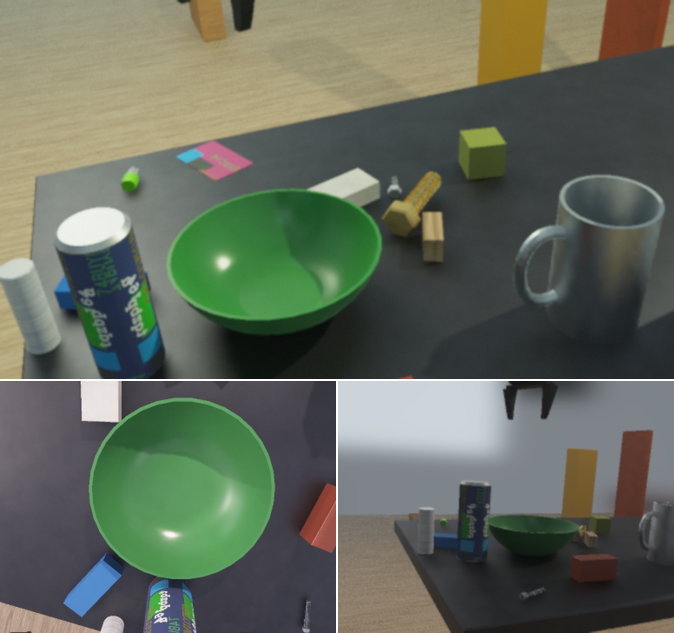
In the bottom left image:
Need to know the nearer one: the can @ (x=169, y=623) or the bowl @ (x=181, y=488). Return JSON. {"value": "can"}
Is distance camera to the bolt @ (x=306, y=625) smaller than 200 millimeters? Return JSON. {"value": false}
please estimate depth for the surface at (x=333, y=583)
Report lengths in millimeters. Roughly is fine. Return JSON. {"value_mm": 395}
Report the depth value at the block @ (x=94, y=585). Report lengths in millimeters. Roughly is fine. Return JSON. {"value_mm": 374}
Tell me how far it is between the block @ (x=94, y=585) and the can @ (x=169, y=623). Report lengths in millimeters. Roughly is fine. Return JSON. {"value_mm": 121}
